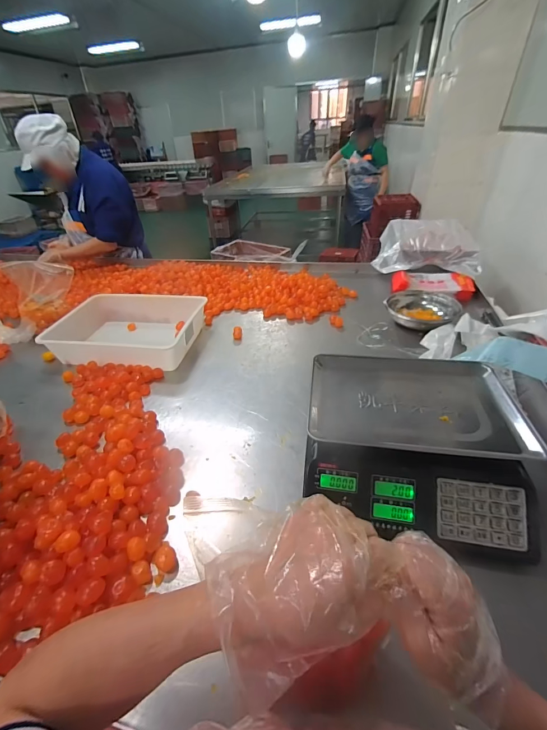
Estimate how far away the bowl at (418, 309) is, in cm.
104.2
